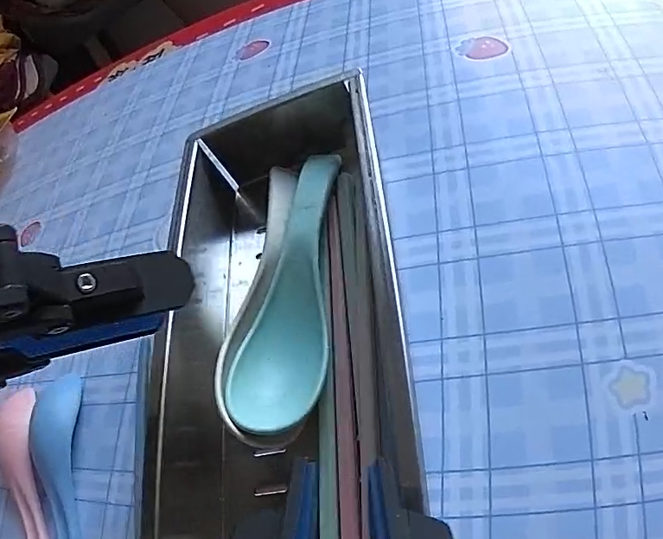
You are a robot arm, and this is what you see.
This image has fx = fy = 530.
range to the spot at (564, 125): 23.0 centimetres
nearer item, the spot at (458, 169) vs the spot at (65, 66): the spot at (458, 169)
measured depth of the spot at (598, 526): 13.7 centimetres
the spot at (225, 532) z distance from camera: 18.2 centimetres
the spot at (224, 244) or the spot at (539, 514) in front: the spot at (539, 514)
